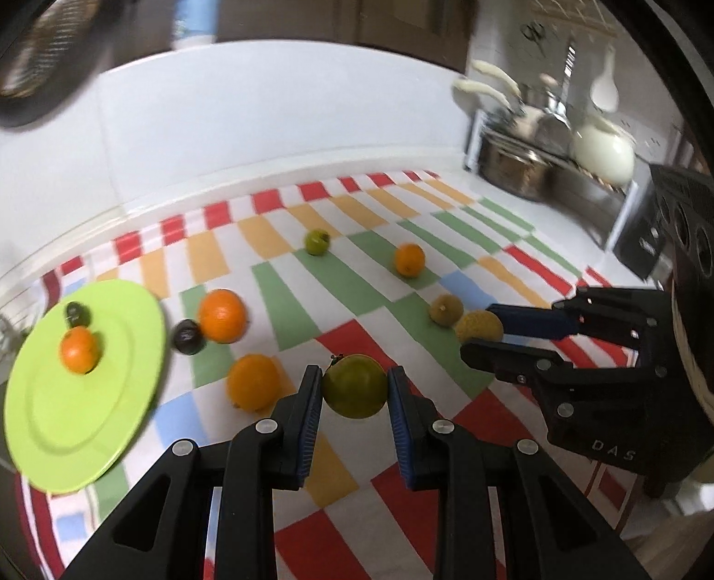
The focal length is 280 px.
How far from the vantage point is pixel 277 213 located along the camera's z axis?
368mm

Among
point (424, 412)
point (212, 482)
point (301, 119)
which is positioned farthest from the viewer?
point (301, 119)

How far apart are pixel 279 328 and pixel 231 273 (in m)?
0.09

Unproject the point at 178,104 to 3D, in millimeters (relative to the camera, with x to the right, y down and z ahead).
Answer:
(-218, -233, 242)

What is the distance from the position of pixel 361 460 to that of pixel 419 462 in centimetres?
9.3

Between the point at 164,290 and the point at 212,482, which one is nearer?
the point at 212,482

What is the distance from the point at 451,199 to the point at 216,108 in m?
0.40

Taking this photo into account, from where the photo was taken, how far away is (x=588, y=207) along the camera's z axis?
21.78 inches

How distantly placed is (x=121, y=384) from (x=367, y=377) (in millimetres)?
189

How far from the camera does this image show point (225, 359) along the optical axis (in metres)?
0.19

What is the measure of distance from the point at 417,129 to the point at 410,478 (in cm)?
58.9

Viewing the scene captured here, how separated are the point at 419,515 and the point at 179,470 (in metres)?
0.13

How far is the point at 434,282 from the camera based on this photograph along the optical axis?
0.911 ft

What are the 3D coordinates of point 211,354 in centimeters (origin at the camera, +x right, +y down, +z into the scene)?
(-11.1, 4.8, 19.2)

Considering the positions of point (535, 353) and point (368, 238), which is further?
point (368, 238)

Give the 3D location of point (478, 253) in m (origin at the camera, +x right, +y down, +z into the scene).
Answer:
(0.153, -0.047, 0.331)

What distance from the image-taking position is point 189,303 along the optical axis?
229 mm

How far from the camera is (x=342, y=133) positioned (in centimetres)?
41.7

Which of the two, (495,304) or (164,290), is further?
(164,290)

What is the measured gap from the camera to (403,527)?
0.375 ft

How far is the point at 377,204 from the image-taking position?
408 mm

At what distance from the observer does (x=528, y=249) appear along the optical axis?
357 mm

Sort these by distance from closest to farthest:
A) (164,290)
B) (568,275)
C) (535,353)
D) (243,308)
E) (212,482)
(212,482)
(535,353)
(243,308)
(164,290)
(568,275)
